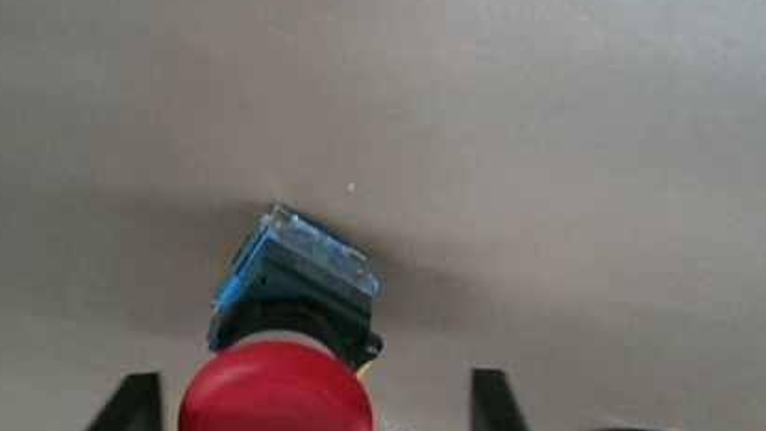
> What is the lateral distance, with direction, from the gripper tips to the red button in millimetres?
left by 6
